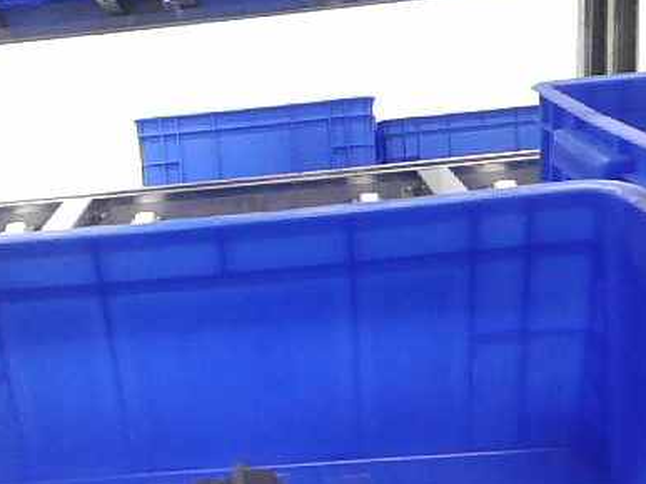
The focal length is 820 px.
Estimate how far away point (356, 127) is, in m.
1.470
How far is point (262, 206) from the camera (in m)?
1.127
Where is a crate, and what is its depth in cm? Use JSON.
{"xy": [317, 136], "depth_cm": 147.7}
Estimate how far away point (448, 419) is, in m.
0.481
